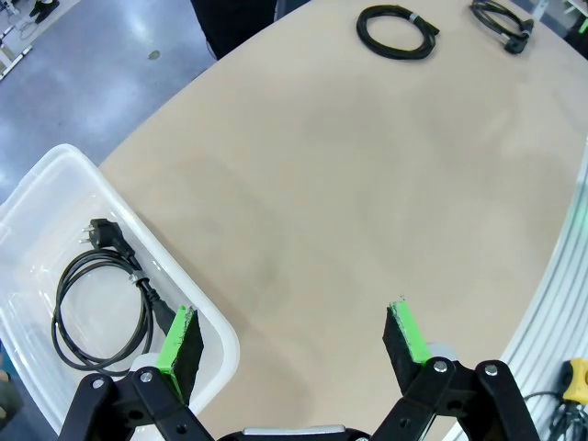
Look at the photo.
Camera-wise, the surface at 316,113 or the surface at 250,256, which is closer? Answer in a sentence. Of the surface at 316,113 and the surface at 250,256, the lower depth value goes to the surface at 250,256.
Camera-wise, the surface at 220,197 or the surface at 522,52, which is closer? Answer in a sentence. Of the surface at 220,197 and the surface at 522,52, the lower depth value goes to the surface at 220,197.
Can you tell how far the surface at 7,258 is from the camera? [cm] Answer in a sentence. Relative to the camera, the surface at 7,258 sits at a depth of 32.8 cm.
